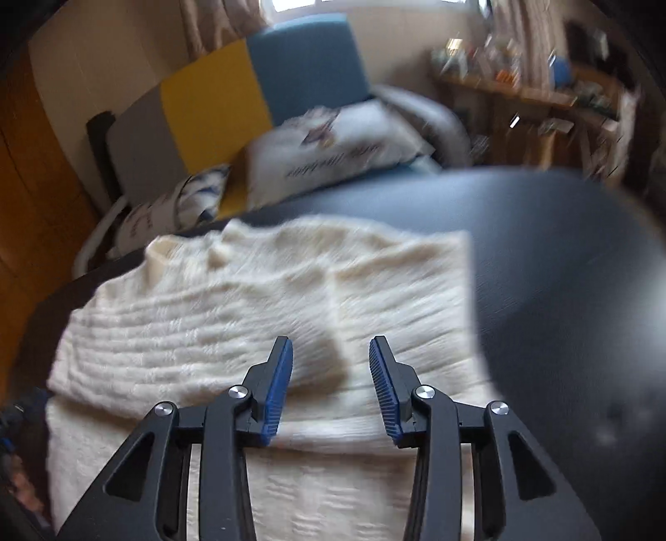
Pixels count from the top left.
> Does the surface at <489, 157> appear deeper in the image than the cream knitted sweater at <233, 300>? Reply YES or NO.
YES
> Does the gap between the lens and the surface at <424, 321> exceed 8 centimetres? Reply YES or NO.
YES
